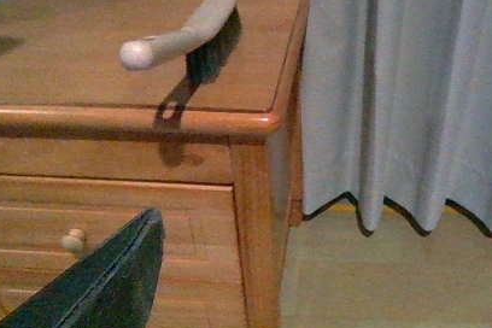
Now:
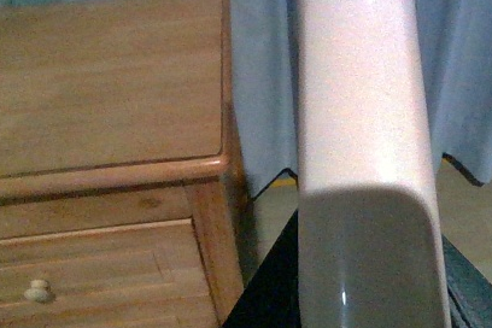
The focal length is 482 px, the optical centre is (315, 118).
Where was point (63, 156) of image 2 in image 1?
[119, 97]
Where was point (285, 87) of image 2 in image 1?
[355, 99]
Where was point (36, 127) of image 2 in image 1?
[103, 73]
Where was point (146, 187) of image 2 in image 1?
[192, 139]
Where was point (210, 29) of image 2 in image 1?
[285, 18]
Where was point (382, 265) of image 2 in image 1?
moved
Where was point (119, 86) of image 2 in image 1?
hidden
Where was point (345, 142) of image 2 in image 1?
moved
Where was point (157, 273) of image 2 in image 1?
[191, 244]
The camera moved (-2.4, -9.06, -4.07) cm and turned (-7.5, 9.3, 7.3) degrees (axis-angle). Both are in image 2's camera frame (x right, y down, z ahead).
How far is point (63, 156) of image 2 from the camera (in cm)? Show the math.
Match in image 1: (119, 97)
Lens distortion: small
Corrected for the turn = (119, 97) rotated by (7.5, -9.3, -7.3) degrees = (12, 62)
Parallax in y = 62 - 156 = -94 px
Pixels from centre = 62 - 118 = -56 px
Depth = (focal length * move down - pixels from centre * move ahead) / parallax = (482 * (-9.06) - (-56) * (-4.07)) / (-94) = (-4366.92 - 227.92) / (-94) = -4594.84 / (-94) = 48.9 cm
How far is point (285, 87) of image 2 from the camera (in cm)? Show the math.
Match in image 1: (355, 99)
Lens distortion: small
Corrected for the turn = (355, 99) rotated by (7.5, -9.3, -7.3) degrees = (270, 35)
Parallax in y = 35 - 87 = -52 px
Pixels from centre = 35 - 118 = -83 px
Depth = (focal length * move down - pixels from centre * move ahead) / parallax = (482 * (-9.06) - (-83) * (-4.07)) / (-52) = (-4366.92 - 337.81) / (-52) = -4704.73 / (-52) = 90.5 cm
